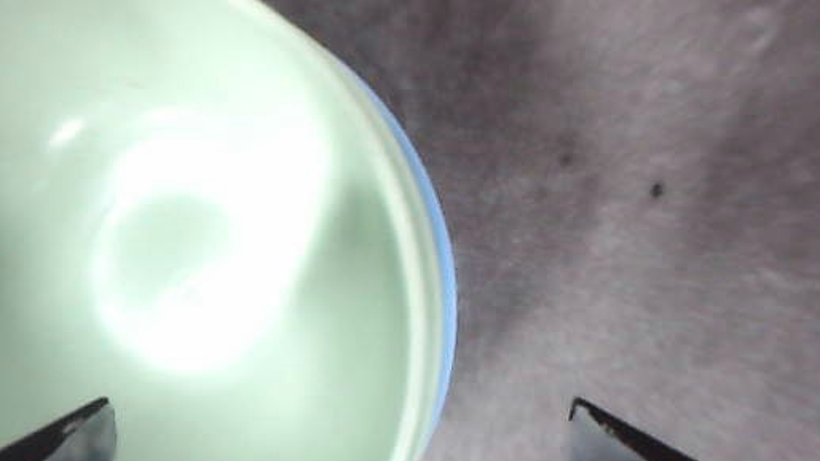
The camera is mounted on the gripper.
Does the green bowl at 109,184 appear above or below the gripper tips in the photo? above
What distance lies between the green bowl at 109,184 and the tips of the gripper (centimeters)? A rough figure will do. 11 centimeters
